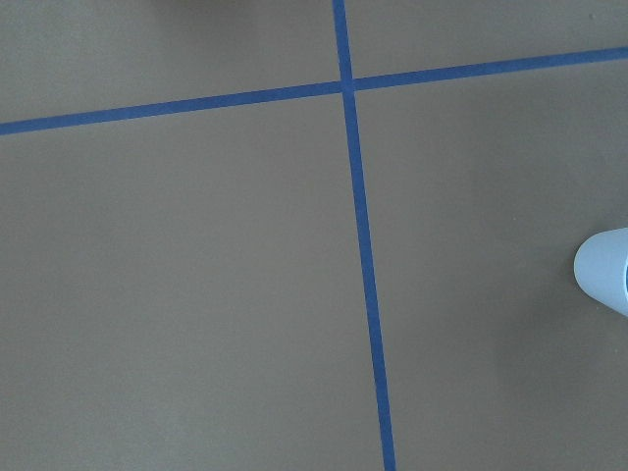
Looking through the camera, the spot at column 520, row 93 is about 37.6 cm away.
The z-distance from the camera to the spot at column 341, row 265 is 38.4 cm.
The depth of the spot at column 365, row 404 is 38.8 cm.
